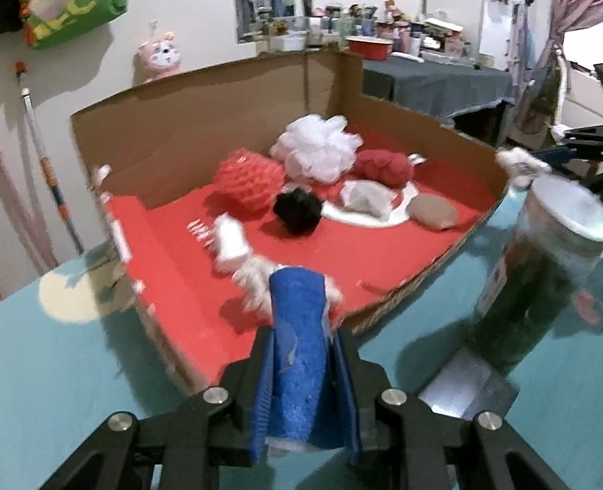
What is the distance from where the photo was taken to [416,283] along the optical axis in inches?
7.88

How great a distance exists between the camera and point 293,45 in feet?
3.63

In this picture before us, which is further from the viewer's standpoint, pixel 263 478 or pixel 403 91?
pixel 403 91

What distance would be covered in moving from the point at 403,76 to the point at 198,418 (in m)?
0.91

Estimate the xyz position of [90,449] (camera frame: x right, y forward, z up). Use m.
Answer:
(-0.049, 0.050, -0.046)

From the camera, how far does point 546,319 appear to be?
0.460ft

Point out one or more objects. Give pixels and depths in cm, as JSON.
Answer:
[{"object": "cardboard box", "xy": [209, 140], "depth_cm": 33.0}, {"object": "blue sponge", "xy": [300, 353], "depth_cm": 10.7}]

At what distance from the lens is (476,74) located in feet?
3.36

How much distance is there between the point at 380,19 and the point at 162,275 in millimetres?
1733

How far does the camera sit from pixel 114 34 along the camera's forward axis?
744 mm

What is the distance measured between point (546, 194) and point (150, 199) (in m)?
0.34

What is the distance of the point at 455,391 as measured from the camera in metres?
0.11

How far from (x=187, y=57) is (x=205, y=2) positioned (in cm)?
22.7

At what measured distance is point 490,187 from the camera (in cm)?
31.0

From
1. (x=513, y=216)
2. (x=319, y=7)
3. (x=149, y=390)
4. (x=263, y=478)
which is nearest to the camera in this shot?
(x=263, y=478)

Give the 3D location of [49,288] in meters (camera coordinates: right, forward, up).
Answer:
(-0.248, 0.242, -0.040)

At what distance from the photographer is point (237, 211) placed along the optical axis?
1.038ft
